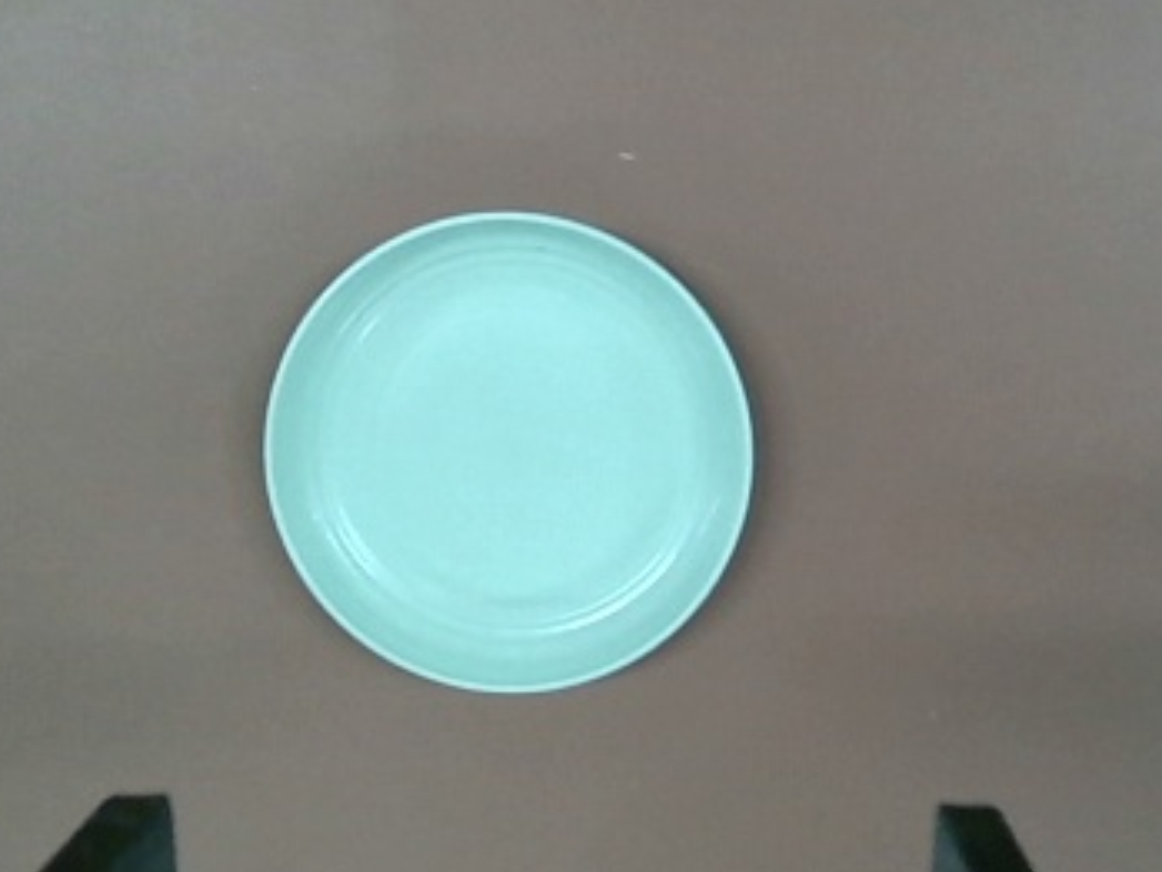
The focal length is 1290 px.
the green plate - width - 0.201 m
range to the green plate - 0.542 m
